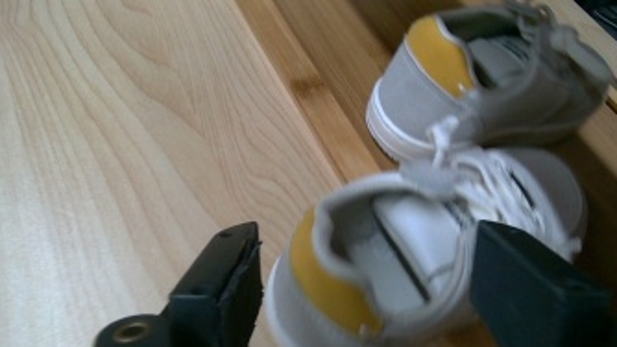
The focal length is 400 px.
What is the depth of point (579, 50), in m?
0.210
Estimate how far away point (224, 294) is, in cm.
7.1
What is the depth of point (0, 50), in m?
0.233
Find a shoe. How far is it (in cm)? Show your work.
Position in the image: (490, 67)
Opposite edges: (374, 90), (605, 63)
Size in pixels = √((605 - 374)² + (90 - 63)²) = 233 px
Real size ≈ 12.4 cm
Distance from the camera = focal length · real size / size in pixels = 400 · 12.4 / 233 = 21.3 cm
